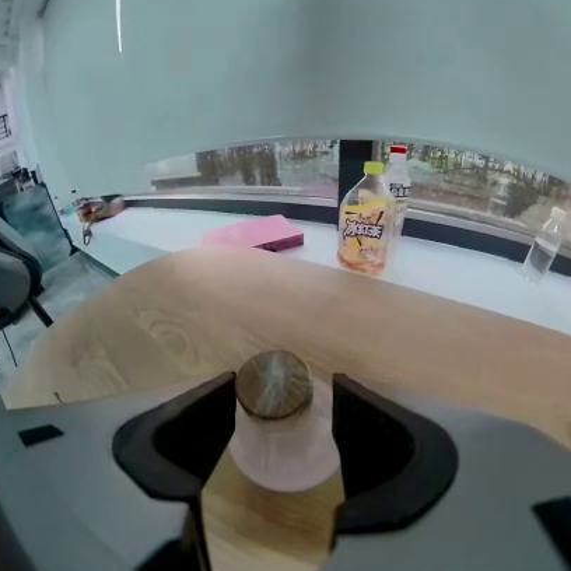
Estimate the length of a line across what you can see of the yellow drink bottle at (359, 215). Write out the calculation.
True size ≈ 9.4 cm
Edge pixels: (339, 212), (393, 221)
Size in pixels = sqrt((393 - 339)^2 + (221 - 212)^2) = 55 px
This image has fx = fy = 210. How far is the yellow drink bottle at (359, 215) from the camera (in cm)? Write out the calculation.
Depth = focal length * true size / size in pixels = 210 * 9.4 / 55 = 35.9 cm
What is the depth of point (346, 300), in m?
0.26
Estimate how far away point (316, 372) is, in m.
0.18
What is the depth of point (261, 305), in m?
0.27
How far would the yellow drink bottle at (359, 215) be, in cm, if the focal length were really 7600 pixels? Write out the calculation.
Depth = focal length * true size / size in pixels = 7600 * 9.4 / 55 = 1298.9 cm
